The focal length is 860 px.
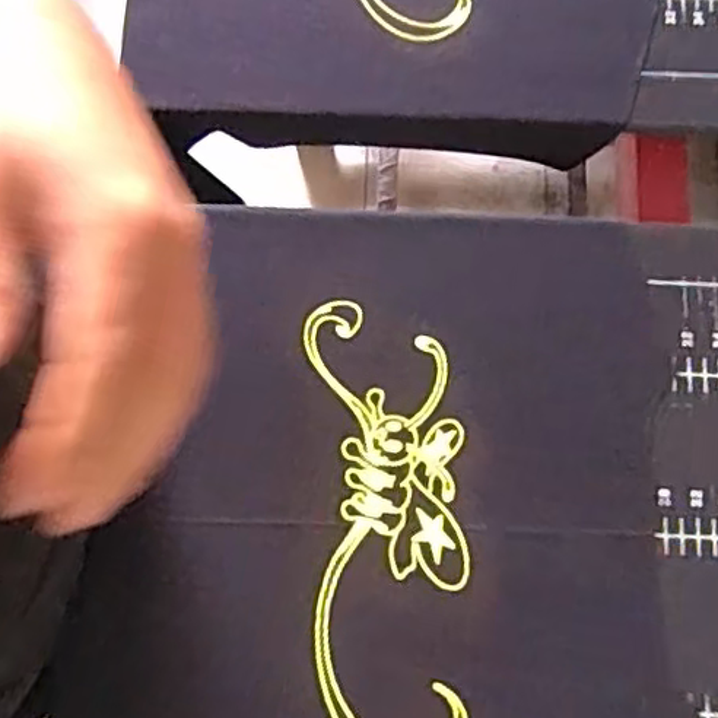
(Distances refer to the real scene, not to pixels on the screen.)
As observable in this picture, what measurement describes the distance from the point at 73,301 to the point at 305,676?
40.7 cm

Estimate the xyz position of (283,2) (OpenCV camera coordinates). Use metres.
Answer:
(-0.056, -0.263, 0.603)

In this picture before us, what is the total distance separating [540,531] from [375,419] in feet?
0.411

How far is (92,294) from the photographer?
8.95 inches

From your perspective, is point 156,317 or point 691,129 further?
point 691,129

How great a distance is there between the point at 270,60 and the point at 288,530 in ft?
1.052

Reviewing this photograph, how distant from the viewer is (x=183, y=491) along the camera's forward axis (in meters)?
0.564

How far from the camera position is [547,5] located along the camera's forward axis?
0.596 metres

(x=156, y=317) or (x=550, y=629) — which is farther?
(x=550, y=629)

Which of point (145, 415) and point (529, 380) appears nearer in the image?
point (145, 415)

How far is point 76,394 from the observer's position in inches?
8.98

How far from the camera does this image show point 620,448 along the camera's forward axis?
22.15 inches

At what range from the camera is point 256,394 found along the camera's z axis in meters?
0.576

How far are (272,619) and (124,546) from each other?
103 mm

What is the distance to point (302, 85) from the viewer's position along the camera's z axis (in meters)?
0.591

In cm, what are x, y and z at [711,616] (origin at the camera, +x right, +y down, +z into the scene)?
(21.5, 15.3, 55.7)

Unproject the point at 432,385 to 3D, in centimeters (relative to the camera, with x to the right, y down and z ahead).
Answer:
(4.7, 1.5, 56.6)

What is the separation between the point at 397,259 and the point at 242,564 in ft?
0.711

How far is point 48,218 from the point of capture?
22.7 centimetres

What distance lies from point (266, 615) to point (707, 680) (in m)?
0.270

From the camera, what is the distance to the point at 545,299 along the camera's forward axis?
1.852 ft
